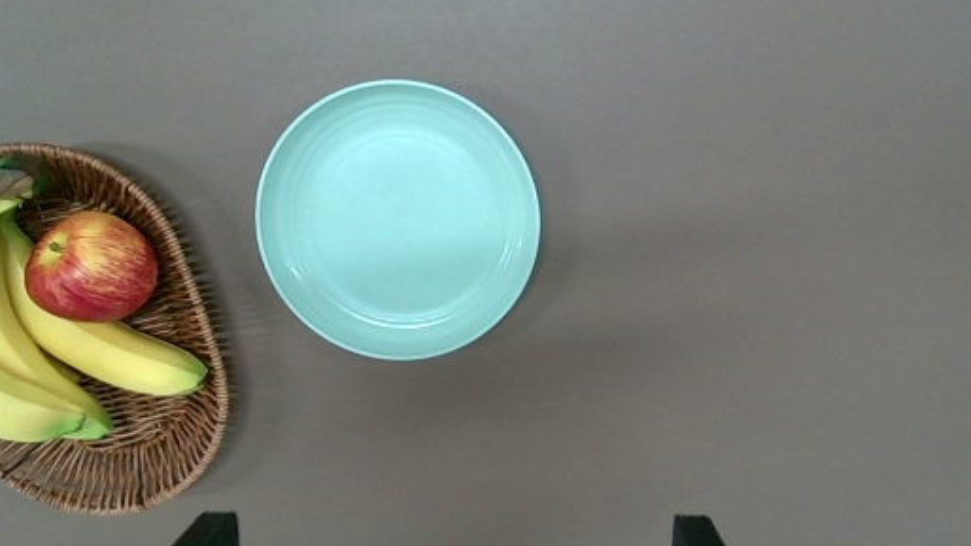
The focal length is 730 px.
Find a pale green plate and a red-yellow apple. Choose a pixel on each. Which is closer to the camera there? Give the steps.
Pale green plate: at (397, 218), depth ≈ 53.0 cm
Red-yellow apple: at (91, 265), depth ≈ 46.2 cm
Comparison: 46.2 < 53.0
Answer: red-yellow apple
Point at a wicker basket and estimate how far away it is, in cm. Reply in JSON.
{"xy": [159, 444], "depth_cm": 55.1}
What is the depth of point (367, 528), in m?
0.59
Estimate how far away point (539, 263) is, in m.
0.54
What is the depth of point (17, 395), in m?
0.46
